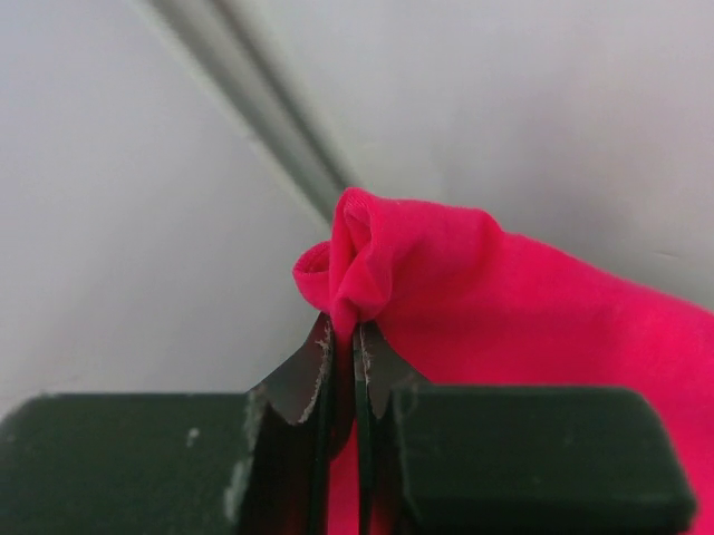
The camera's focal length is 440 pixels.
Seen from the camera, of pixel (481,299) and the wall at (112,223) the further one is the wall at (112,223).
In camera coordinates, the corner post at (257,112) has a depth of 256 millimeters.
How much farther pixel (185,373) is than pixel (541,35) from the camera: 119 millimeters.
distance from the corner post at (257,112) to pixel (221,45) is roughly 43 millimeters
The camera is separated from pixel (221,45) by 219 millimeters.
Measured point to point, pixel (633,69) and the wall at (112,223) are 230 millimeters apart.
